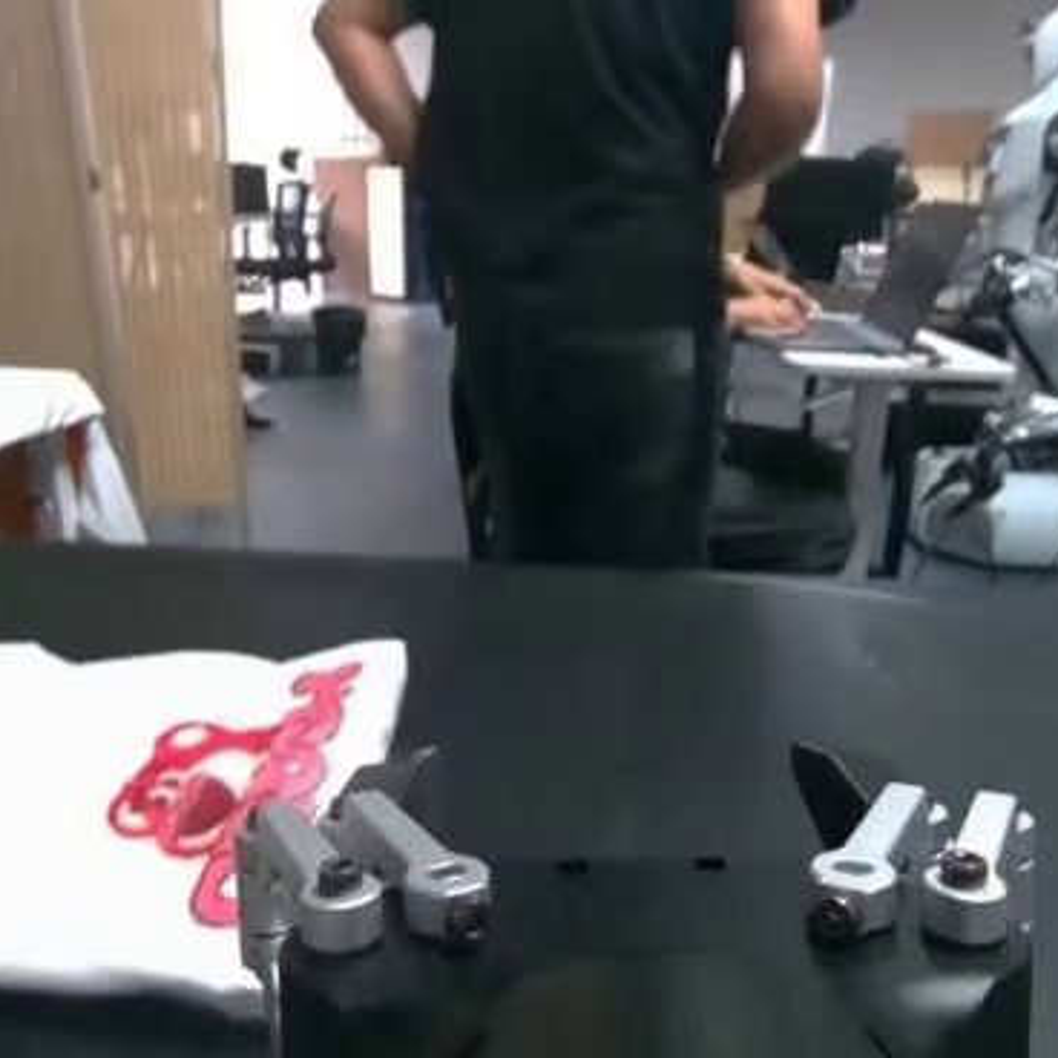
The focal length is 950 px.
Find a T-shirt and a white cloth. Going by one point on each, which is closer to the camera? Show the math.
T-shirt: at (579, 87), depth ~ 96.6 cm
White cloth: at (4, 855), depth ~ 35.2 cm
Comparison: 35.2 < 96.6
Answer: white cloth
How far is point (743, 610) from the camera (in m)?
0.629
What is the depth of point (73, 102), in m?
1.999
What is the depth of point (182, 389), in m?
2.611
